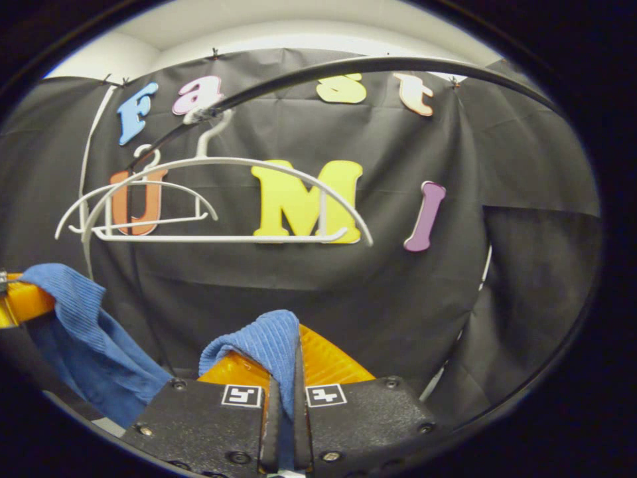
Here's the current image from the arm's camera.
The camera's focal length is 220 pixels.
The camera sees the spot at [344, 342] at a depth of 0.79 m.
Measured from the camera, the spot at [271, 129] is 0.61 m away.
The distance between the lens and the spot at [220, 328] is 0.70 m.
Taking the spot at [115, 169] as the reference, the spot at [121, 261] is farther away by 0.08 m.
